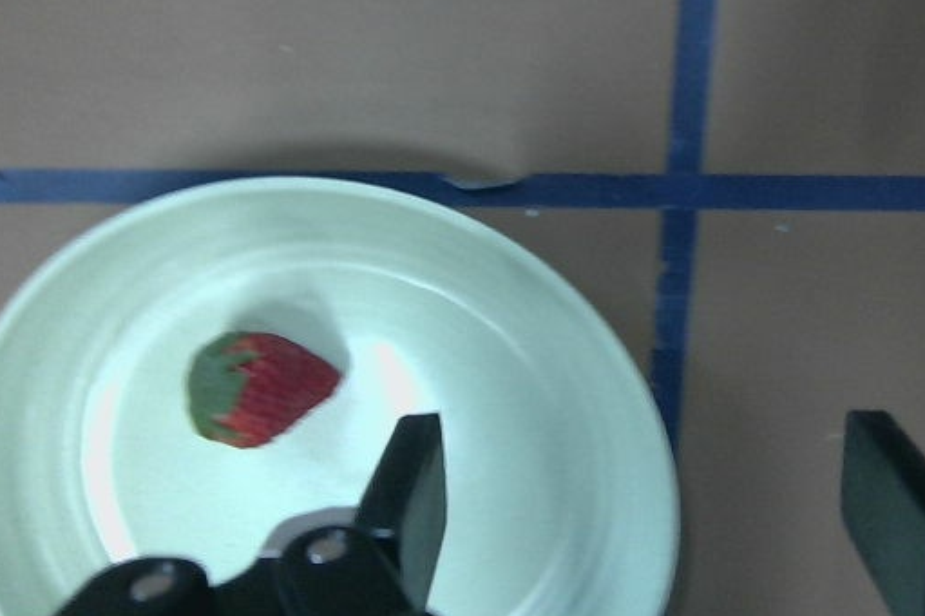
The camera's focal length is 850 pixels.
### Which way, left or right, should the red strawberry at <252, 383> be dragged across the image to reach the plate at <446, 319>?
right

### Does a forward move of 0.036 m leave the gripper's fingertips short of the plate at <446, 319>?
yes

